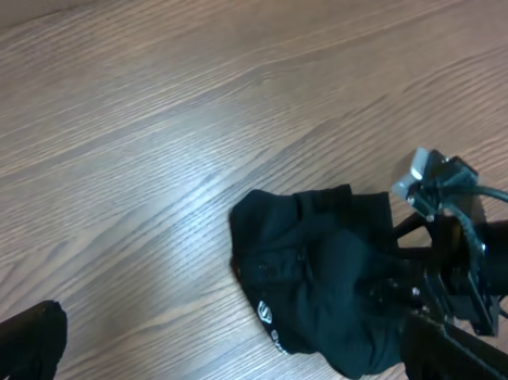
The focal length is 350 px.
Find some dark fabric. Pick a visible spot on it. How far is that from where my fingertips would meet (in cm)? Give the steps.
Where the fingertips would meet: at (232, 321), depth ≈ 9.5 cm
Dark fabric: at (311, 235), depth ≈ 37.0 cm
Forward = object depth − fingertip depth = 37.0 − 9.5 = 27.5 cm
Right of the fingertips ≈ 8.0 cm
Down from the fingertips ≈ 0.7 cm
Straight-line distance = √(forward² + right² + down²) = √(27.5² + 8.0² + 0.7²) = 28.6 cm
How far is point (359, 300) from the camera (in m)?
0.338
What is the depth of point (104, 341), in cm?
37.8
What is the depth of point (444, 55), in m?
0.524
